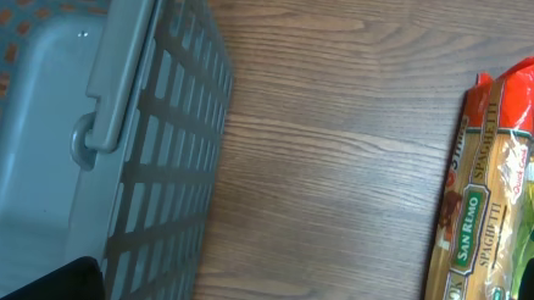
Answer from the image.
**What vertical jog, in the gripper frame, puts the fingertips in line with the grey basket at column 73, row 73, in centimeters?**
down 5.6 centimeters

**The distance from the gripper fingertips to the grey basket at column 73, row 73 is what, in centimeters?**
44.8 centimeters

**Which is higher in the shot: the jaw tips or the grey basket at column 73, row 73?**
the grey basket at column 73, row 73

